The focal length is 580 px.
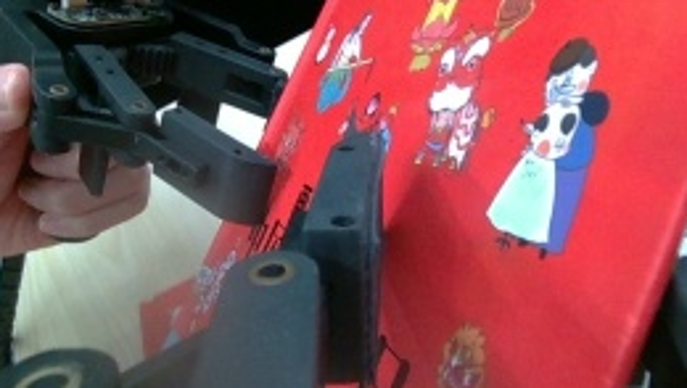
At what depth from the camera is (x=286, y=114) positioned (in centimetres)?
21.4

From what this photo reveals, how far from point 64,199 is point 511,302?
22.3 centimetres

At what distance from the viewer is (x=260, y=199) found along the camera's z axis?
185mm

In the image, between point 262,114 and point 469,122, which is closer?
point 469,122

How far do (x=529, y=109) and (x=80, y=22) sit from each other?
18.5cm

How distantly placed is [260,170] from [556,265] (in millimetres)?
124

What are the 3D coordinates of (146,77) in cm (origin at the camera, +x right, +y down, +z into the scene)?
(-7.7, -4.7, 23.4)

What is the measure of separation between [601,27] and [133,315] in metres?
0.340

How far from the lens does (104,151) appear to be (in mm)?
216

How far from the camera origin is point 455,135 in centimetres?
9.4

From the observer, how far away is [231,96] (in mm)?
238

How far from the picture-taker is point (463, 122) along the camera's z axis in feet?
0.304

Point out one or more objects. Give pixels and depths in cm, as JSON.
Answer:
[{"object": "red book", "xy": [587, 96], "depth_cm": 7.0}]

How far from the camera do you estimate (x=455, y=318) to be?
0.258 ft

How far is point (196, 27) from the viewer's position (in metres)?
0.248

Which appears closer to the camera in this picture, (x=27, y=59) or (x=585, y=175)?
(x=585, y=175)

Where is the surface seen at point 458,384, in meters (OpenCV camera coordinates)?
(0.015, 0.024, 0.074)
